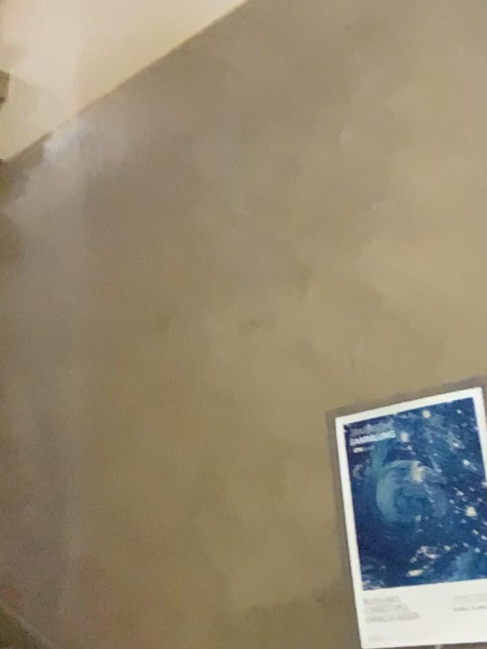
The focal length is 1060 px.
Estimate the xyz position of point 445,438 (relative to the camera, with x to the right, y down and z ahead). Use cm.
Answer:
(49, 28, 260)

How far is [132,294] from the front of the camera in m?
4.26

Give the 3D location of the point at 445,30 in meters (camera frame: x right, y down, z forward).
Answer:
(0.62, -0.91, 3.29)

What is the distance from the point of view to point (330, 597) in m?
3.19

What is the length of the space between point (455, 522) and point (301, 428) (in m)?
0.95

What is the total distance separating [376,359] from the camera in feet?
10.7

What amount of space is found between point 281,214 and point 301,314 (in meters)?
0.39

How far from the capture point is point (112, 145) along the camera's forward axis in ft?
15.0

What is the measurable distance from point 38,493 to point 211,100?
1.80 meters

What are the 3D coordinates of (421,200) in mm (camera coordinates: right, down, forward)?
(539, -379, 3239)

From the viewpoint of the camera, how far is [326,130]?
11.9ft

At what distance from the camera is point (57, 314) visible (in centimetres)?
465

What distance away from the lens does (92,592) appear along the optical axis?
4122 millimetres

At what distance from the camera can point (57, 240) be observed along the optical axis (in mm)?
4773

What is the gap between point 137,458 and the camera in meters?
4.05
